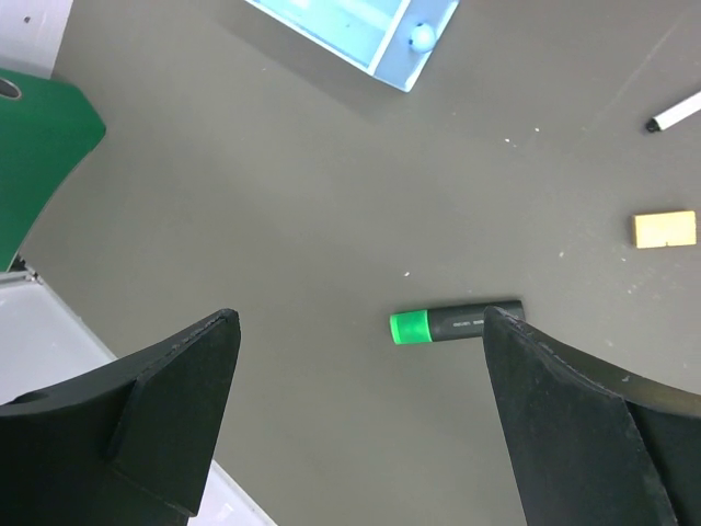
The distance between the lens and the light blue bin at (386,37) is twenty-six centimetres.
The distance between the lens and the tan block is twenty-eight centimetres.
